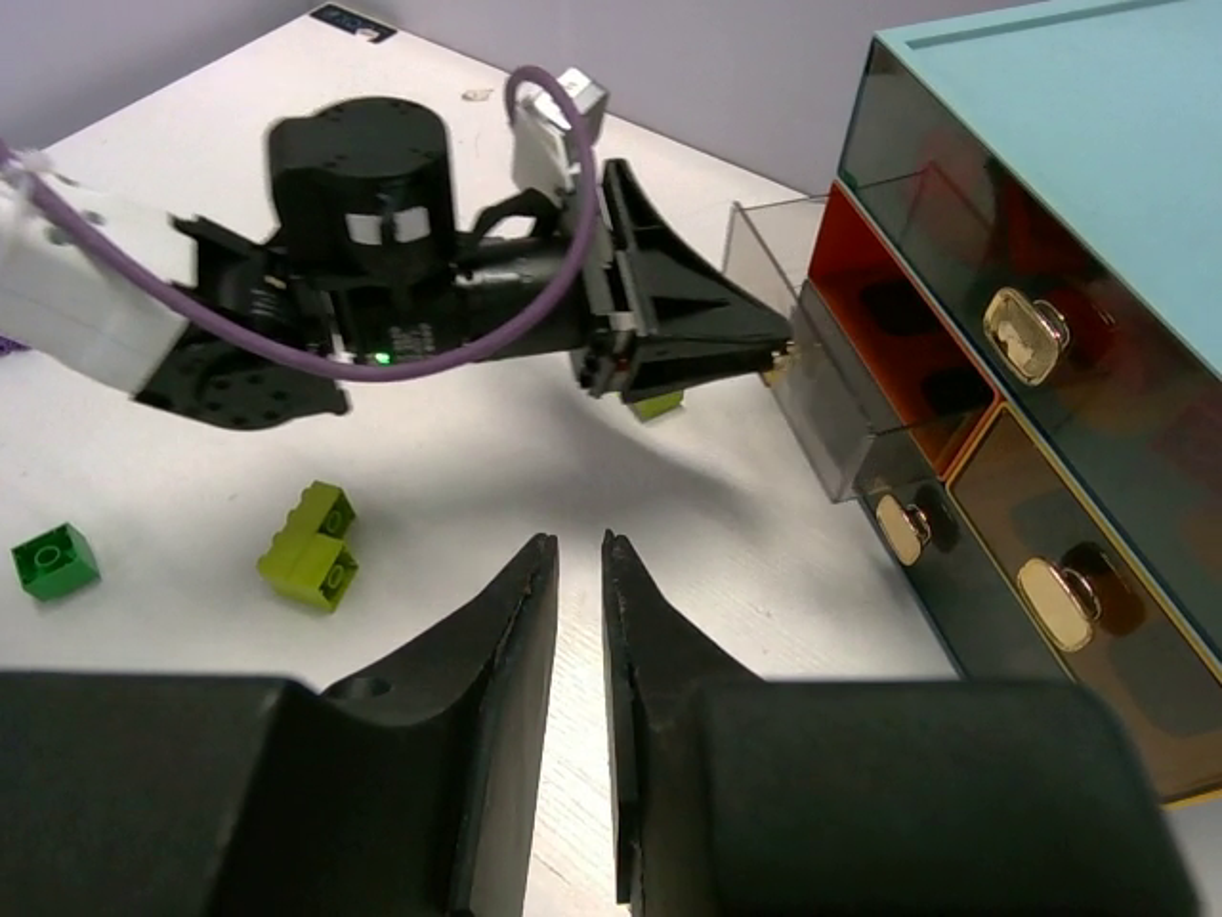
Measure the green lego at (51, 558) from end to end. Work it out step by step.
Physical span ≈ 3.8 cm
Opposite edges: (41, 536), (68, 593)
Apparent span = √((68 − 41)² + (593 − 536)²) = 63 px
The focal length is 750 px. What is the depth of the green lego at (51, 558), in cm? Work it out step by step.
Depth = focal length × physical span ÷ apparent span = 750 × 3.8 ÷ 63 = 45.2 cm
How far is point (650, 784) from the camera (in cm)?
4.9
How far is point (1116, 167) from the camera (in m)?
0.29
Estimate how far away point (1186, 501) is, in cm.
25.3
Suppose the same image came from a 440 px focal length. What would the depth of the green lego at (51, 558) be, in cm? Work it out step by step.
Depth = focal length × physical span ÷ apparent span = 440 × 3.8 ÷ 63 = 26.5 cm
